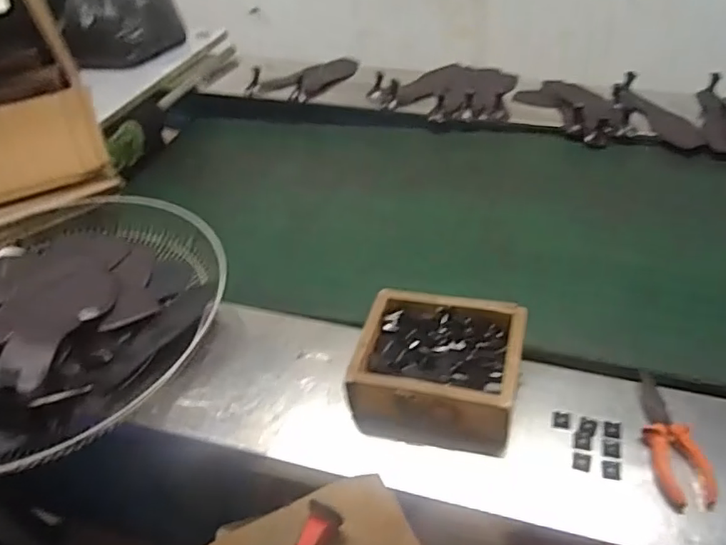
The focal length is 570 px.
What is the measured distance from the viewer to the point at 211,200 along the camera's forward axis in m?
1.024

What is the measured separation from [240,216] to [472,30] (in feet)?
4.002

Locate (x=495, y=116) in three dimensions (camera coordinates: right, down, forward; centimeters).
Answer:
(26.5, -31.1, 111.6)

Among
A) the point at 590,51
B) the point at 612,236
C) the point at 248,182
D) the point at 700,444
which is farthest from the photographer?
the point at 590,51

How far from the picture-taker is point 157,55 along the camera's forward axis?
144.5 centimetres

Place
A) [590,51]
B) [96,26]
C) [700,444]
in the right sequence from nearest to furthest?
1. [700,444]
2. [96,26]
3. [590,51]

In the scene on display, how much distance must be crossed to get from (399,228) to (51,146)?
22.63 inches

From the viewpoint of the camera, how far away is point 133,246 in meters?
0.872

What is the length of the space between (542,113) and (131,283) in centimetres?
79.7

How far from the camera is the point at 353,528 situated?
0.514 meters

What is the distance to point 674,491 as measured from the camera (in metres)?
0.526

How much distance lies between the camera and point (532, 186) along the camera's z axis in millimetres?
1039

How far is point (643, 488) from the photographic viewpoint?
0.543 meters

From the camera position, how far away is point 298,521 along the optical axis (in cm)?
51.5

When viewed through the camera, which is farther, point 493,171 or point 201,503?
point 201,503

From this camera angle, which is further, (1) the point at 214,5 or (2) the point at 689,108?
(1) the point at 214,5

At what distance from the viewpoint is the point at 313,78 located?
1.270m

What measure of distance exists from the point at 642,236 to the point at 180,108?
38.65 inches

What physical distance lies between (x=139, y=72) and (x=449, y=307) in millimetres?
1083

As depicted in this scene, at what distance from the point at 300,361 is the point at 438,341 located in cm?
17.5

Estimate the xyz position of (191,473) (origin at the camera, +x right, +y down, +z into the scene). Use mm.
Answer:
(-393, 466, 1368)

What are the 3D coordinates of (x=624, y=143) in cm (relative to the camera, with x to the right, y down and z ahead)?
(48.4, -23.8, 101.6)

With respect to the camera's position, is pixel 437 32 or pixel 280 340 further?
pixel 437 32
